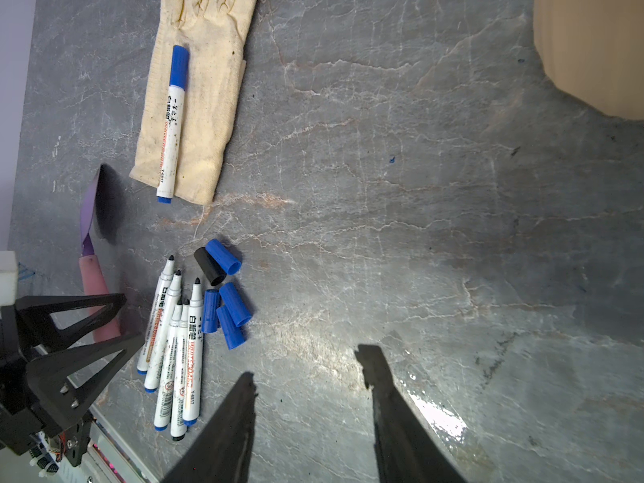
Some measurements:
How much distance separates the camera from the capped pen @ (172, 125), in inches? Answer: 9.7 in
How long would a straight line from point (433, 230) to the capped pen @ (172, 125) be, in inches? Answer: 9.6 in
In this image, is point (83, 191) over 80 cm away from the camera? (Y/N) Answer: N
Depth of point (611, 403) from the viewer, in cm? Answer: 13.6 cm
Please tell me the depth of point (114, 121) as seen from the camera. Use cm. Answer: 32.5 cm
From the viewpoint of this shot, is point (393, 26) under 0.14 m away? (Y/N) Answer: N
